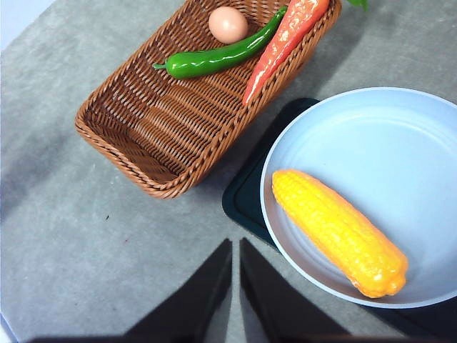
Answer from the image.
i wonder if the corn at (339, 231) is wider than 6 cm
Nope

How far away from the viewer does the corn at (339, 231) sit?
About 25.0 cm

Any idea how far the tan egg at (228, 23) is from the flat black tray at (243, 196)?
About 21.8 cm

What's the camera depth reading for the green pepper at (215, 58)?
About 39.2 cm

